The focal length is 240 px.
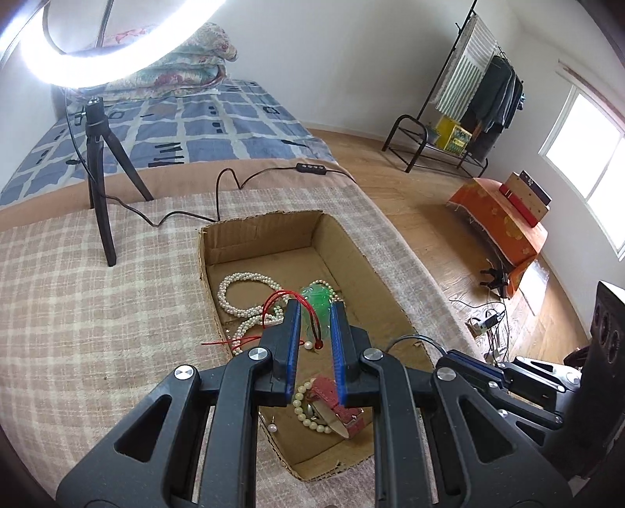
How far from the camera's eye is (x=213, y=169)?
40.7cm

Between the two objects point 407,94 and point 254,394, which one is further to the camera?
point 407,94

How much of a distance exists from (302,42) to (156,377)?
1669 mm

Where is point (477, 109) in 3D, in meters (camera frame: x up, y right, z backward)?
(1.185, 1.419, -1.465)

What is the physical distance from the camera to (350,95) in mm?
1541

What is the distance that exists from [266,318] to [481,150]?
2531 mm

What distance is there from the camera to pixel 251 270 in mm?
285

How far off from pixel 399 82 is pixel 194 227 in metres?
2.011

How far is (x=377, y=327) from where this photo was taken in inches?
10.34

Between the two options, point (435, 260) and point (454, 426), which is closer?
point (454, 426)

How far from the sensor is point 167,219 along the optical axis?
0.987ft

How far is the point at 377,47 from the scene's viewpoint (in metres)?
1.248

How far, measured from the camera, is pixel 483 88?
1318 mm

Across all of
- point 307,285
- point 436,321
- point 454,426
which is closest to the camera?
point 454,426

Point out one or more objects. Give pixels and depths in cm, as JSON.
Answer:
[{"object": "cardboard box", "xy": [257, 234], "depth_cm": 28.4}, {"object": "green pendant", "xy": [318, 303], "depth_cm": 12.1}]

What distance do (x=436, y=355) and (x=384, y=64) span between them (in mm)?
1915

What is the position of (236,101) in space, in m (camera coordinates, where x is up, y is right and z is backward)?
(0.586, -0.312, -0.808)

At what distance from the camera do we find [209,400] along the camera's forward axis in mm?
63
